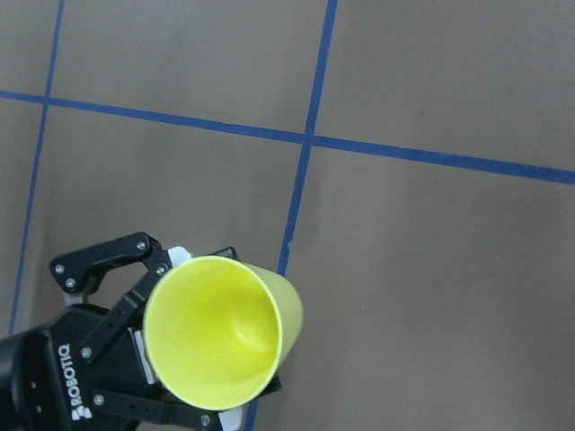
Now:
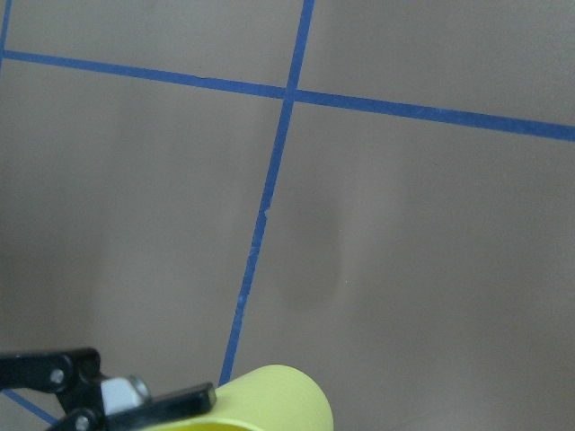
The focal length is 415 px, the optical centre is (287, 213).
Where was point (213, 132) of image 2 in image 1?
[239, 172]
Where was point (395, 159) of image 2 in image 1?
[403, 198]
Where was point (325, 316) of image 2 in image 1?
[344, 339]
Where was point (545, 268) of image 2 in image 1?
[541, 296]
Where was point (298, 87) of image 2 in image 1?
[315, 134]
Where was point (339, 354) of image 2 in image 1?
[357, 373]
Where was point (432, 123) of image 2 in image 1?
[436, 166]
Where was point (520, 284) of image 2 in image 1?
[519, 310]
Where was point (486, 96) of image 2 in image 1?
[483, 142]
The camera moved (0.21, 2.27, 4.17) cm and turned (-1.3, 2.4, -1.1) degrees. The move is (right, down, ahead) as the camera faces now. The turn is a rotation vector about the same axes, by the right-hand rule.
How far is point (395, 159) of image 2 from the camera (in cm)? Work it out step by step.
Same point in image 1: (403, 198)
Lens distortion: small
Without the rotation = (403, 198) rotated by (1.3, -2.4, 1.1) degrees = (385, 191)
Disparity in y = 191 - 159 = 32 px
Pixels from centre = 191 - 213 = -22 px
Depth = (focal length × move down - pixels from centre × move ahead) / disparity = (415 × 2.27 - (-22) × 4.17) / 32 = (942.05 - (-91.74)) / 32 = 1033.79 / 32 = 32.3 cm
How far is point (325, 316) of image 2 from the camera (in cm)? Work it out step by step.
Same point in image 1: (344, 339)
Lens distortion: small
Without the rotation = (344, 339) rotated by (1.3, -2.4, 1.1) degrees = (324, 329)
Disparity in y = 329 - 316 = 13 px
Pixels from centre = 329 - 213 = 116 px
Depth = (focal length × move down - pixels from centre × move ahead) / disparity = (415 × 2.27 - 116 × 4.17) / 13 = (942.05 - 483.72) / 13 = 458.33 / 13 = 35.3 cm
